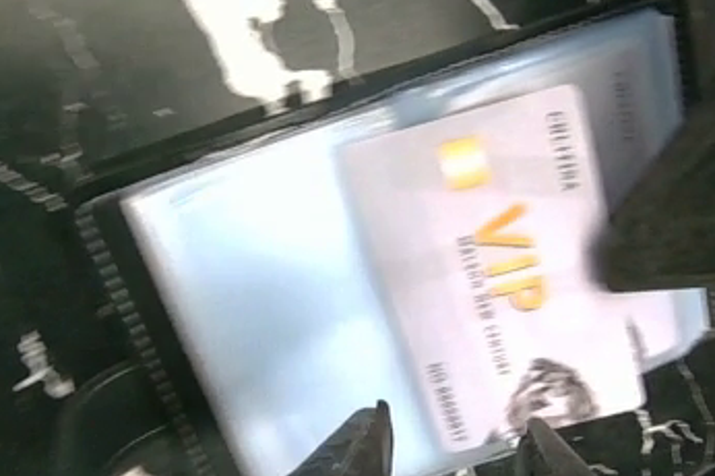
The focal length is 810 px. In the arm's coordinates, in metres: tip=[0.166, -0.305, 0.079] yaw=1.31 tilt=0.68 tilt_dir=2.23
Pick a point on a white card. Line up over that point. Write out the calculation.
White card: pixel (478, 201)
Spot straight below the gripper: (349, 329)
Error right in the image ≈ 0.026 m
Error up in the image ≈ 0.032 m
Image right, in the arm's axes = (cos(yaw), sin(yaw)) = (cos(1.31), sin(1.31)) = (0.258, 0.966)
Image up, in the arm's axes = (-sin(yaw), cos(yaw)) = (-0.966, 0.258)
Move = error right × image right + error up × image up = 0.026 × (0.258, 0.966) + 0.032 × (-0.966, 0.258) = (-0.024, 0.033) m
Target = tip + move = (0.166, -0.305) + (-0.024, 0.033) = (0.142, -0.272) m
Length of the move = √((-0.024)² + 0.033²) = 0.041 m
Lined up before the move (within 0.02 m)? 0.041 ≥ 0.02, so no
